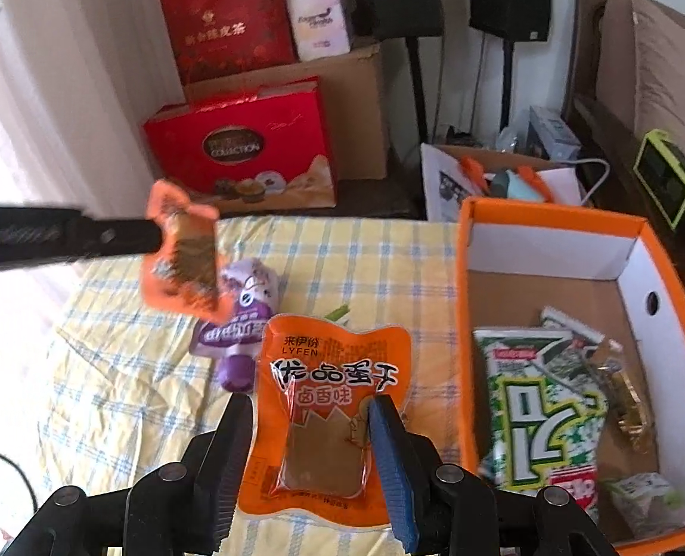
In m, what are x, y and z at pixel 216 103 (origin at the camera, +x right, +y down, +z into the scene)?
(-0.207, -0.301, 0.550)

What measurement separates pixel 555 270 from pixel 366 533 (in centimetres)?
26.1

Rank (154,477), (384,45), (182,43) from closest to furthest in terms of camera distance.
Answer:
(154,477) < (182,43) < (384,45)

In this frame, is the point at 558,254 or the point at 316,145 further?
the point at 316,145

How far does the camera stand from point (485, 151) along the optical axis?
67.5 centimetres

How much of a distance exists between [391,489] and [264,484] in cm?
5.2

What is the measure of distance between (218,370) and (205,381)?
0.030 meters

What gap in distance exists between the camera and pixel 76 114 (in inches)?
14.56

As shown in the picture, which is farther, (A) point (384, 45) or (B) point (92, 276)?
(A) point (384, 45)

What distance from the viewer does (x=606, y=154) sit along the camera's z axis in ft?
1.920

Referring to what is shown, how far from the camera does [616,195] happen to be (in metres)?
0.523

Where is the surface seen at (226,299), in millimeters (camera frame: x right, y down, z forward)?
(-65, 12, 200)

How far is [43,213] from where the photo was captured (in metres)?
0.082

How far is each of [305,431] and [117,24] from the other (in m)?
0.676

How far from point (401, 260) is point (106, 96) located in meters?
0.470

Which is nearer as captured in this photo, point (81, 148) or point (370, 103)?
point (81, 148)

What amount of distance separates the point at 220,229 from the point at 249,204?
32.2 cm

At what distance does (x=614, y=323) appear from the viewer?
25.5 centimetres

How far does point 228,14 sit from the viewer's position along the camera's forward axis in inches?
19.75

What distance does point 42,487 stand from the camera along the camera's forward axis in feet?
0.654

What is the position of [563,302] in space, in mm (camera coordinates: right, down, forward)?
(192, 17, 278)

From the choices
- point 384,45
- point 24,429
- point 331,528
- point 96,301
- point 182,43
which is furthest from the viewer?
point 384,45

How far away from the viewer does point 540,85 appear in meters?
0.821
